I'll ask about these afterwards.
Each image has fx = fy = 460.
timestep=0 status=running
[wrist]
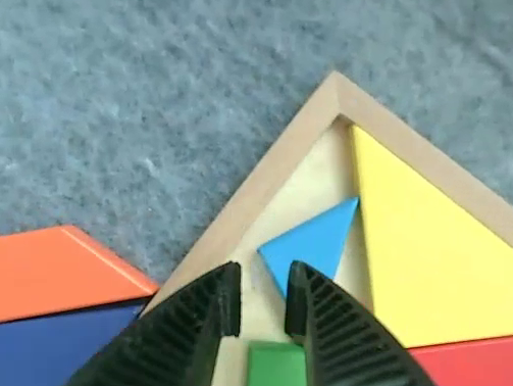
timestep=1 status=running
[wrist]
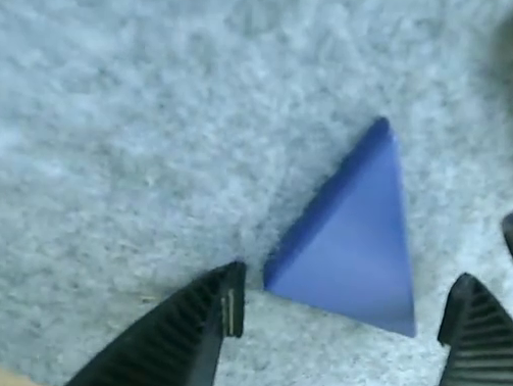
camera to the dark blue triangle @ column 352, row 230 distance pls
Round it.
0.10 m

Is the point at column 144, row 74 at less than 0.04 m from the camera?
no

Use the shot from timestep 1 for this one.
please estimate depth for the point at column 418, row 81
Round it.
0.09 m

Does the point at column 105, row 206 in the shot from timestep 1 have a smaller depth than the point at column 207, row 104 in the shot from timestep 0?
yes

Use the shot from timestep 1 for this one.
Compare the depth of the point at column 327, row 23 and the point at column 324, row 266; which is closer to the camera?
the point at column 327, row 23

